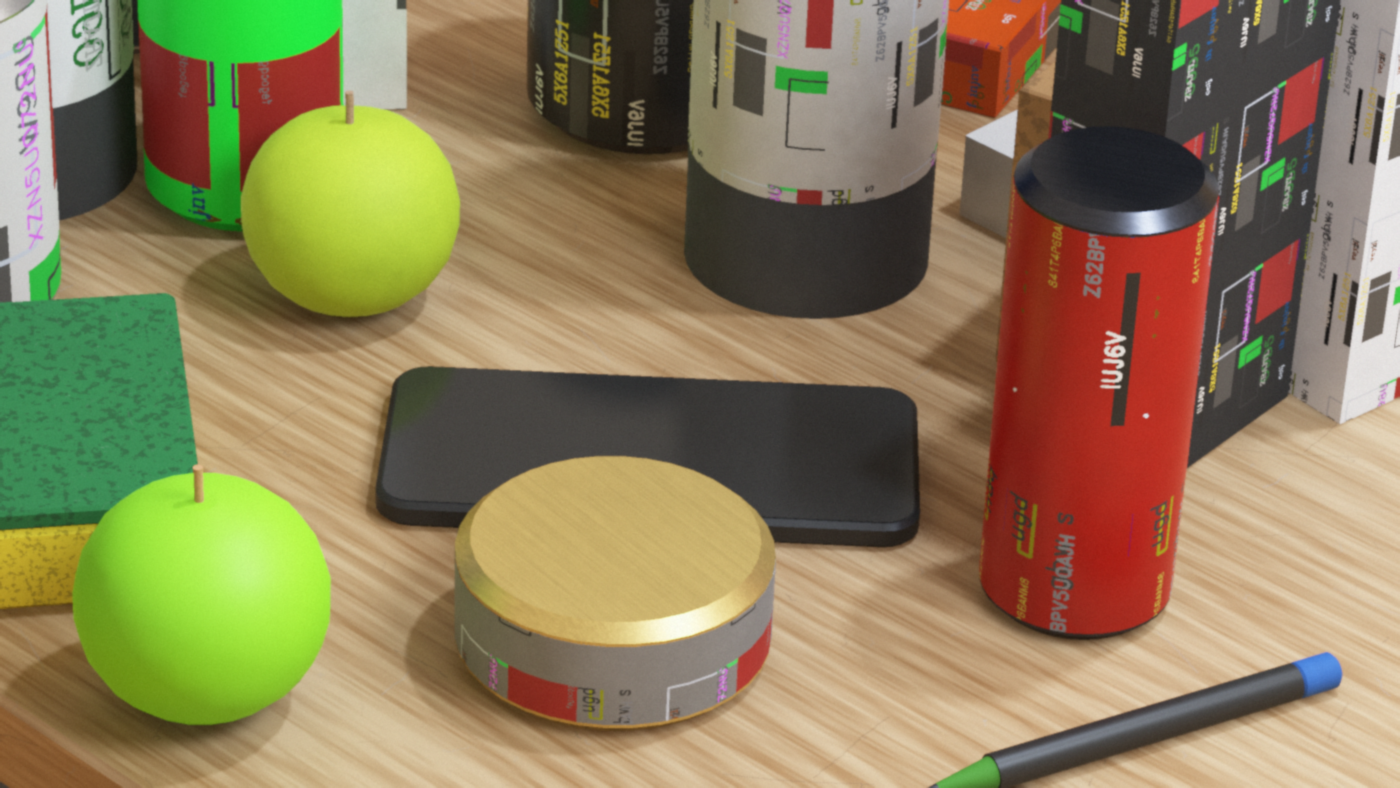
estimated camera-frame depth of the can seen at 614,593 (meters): 1.09
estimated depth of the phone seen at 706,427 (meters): 1.21
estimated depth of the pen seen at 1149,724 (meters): 1.10
